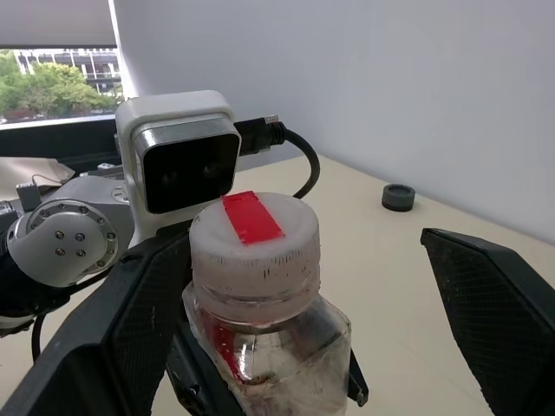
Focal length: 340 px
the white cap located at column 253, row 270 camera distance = 84 millimetres.
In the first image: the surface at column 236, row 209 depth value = 102 millimetres.
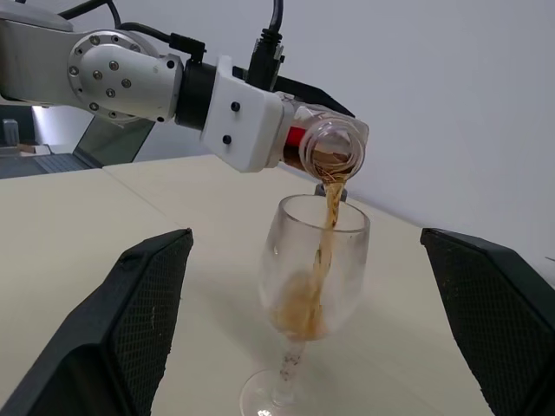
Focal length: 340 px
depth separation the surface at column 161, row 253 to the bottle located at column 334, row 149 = 116 millimetres.
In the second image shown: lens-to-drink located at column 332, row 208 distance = 215 millimetres.
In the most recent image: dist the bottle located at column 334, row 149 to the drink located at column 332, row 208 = 39 millimetres.
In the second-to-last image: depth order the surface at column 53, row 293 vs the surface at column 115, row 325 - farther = The surface at column 53, row 293.
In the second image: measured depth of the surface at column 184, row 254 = 96 millimetres.
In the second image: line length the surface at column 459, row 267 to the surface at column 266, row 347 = 264 millimetres.
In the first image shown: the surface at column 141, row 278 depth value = 69 millimetres.
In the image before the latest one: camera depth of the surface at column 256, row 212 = 100 millimetres.
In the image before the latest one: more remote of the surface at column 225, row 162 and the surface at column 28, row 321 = The surface at column 28, row 321.
